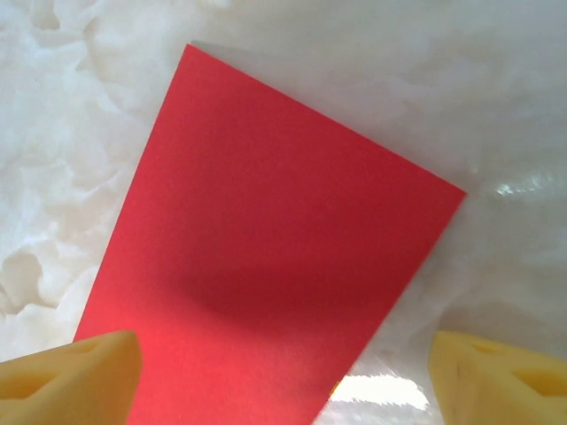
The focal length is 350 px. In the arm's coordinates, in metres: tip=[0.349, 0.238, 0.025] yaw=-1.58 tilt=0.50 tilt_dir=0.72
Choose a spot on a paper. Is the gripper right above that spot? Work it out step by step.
Paper: pixel (266, 248)
Spot straight below the gripper: (302, 326)
Offset right in the picture ≈ -0.011 m
Offset up in the picture ≈ 0.024 m
Picture right, in the arm's axes = (cos(yaw), sin(yaw)) = (cos(-1.58), sin(-1.58)) = (-0.009, -1.000)
Picture up, in the arm's axes = (-sin(yaw), cos(yaw)) = (1.000, -0.009)
Move = offset right × picture right + offset up × picture up = -0.011 × (-0.009, -1.000) + 0.024 × (1.000, -0.009) = (0.024, 0.011) m
New position = tip + move = (0.349, 0.238) + (0.024, 0.011) = (0.373, 0.249) m
Length of the move = √(0.024² + 0.011²) = 0.026 m
Lined up (within 0.02 m)? 0.026 ≥ 0.02, so no
